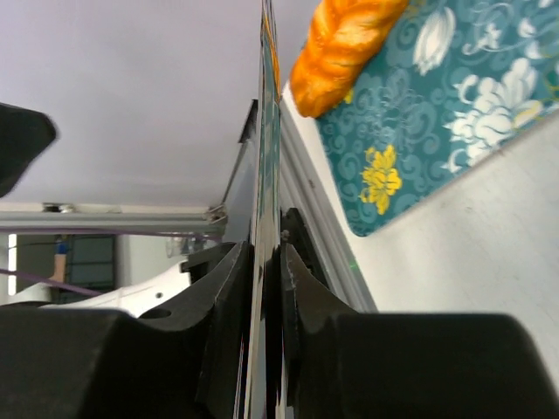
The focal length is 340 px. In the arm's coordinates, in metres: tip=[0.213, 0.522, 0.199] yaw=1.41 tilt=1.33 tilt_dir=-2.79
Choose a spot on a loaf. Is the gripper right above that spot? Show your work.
Loaf: at (348, 30)
Where the gripper would land: (503, 256)
Error right in the image ≈ -0.098 m
Error up in the image ≈ 0.210 m
Image right, in the arm's axes = (cos(yaw), sin(yaw)) = (cos(1.41), sin(1.41)) = (0.160, 0.987)
Image up, in the arm's axes = (-sin(yaw), cos(yaw)) = (-0.987, 0.160)
Move = error right × image right + error up × image up = -0.098 × (0.160, 0.987) + 0.210 × (-0.987, 0.160) = (-0.223, -0.063) m
Goal = tip + move = (0.213, 0.522) + (-0.223, -0.063) = (-0.010, 0.459) m
Length of the move = √((-0.223)² + (-0.063)²) = 0.232 m
Lined up (within 0.02 m)? 0.232 ≥ 0.02, so no
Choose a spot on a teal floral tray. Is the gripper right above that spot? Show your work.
Teal floral tray: at (463, 76)
Where the gripper would land: (503, 256)
Error right in the image ≈ -0.013 m
Error up in the image ≈ 0.132 m
Image right, in the arm's axes = (cos(yaw), sin(yaw)) = (cos(1.41), sin(1.41)) = (0.160, 0.987)
Image up, in the arm's axes = (-sin(yaw), cos(yaw)) = (-0.987, 0.160)
Move = error right × image right + error up × image up = -0.013 × (0.160, 0.987) + 0.132 × (-0.987, 0.160) = (-0.132, 0.008) m
Goal = tip + move = (0.213, 0.522) + (-0.132, 0.008) = (0.081, 0.530) m
Length of the move = √((-0.132)² + 0.008²) = 0.132 m
Lined up (within 0.02 m)? 0.132 ≥ 0.02, so no
